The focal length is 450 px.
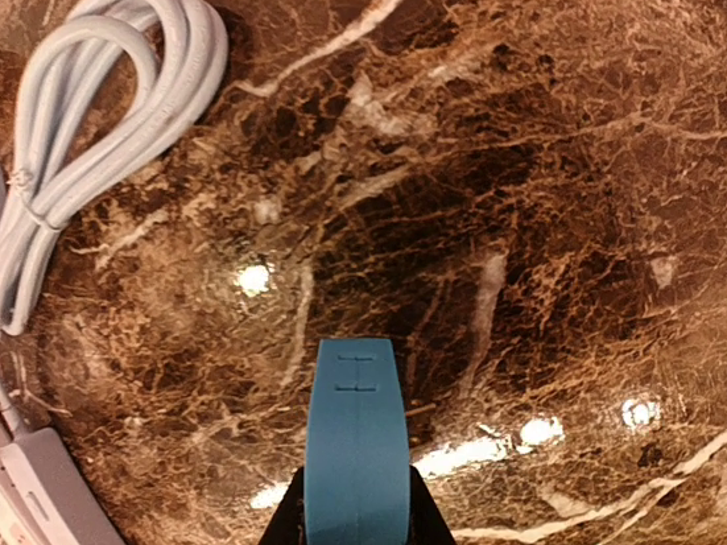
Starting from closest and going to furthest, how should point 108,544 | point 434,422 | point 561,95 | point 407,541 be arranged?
1. point 407,541
2. point 561,95
3. point 434,422
4. point 108,544

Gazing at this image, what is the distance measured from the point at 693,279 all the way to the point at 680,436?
0.047 meters

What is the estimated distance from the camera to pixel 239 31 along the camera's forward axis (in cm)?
12.1

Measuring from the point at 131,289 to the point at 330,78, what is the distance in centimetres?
10.6

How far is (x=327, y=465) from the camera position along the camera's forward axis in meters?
0.064

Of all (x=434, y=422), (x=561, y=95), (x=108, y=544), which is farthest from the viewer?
(x=108, y=544)

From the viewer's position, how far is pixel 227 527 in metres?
0.166

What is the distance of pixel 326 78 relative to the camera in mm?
116

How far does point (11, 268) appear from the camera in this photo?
145 millimetres

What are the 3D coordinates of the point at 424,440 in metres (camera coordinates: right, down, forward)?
(0.018, 0.050, 0.129)

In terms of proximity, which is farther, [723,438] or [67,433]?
[67,433]

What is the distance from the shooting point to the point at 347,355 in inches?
3.75

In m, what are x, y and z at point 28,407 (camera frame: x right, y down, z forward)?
(-0.193, 0.080, 0.205)

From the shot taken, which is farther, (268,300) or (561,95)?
(268,300)

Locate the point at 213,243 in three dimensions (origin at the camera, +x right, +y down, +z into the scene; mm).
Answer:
(-48, -9, 138)

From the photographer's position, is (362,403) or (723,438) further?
(723,438)

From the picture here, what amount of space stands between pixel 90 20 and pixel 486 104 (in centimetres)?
11.5

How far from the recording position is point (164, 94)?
12.0cm

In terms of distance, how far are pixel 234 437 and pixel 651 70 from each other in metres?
0.174

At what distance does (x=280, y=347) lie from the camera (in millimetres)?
138

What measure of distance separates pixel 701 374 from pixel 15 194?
0.786 feet

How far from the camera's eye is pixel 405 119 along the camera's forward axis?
11.2 centimetres

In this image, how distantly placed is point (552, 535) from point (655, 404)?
0.181ft
